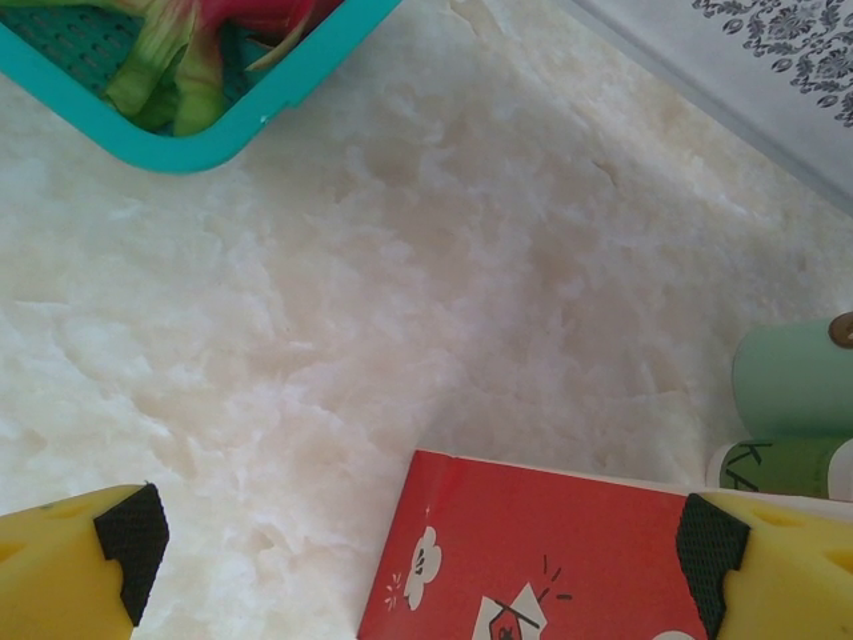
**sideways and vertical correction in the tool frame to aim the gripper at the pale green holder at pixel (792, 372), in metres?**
In the gripper frame, pointing the fingers straight at the pale green holder at pixel (792, 372) calls for a shift of 0.273 metres to the right and 0.127 metres down.

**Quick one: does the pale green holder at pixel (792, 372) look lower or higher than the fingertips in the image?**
The pale green holder at pixel (792, 372) is higher in the image.

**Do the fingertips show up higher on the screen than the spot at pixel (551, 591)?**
Yes.

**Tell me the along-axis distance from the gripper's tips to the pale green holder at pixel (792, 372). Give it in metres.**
Only counting the approach direction, the pale green holder at pixel (792, 372) is forward of the fingertip plane by 0.260 metres.

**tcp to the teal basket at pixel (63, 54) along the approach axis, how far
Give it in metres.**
Along where the gripper points, the separation between its tips and the teal basket at pixel (63, 54) is 0.240 metres.

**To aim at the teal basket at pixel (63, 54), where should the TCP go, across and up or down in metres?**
The horizontal and vertical correction to target the teal basket at pixel (63, 54) is 0.191 metres to the left and 0.080 metres up.

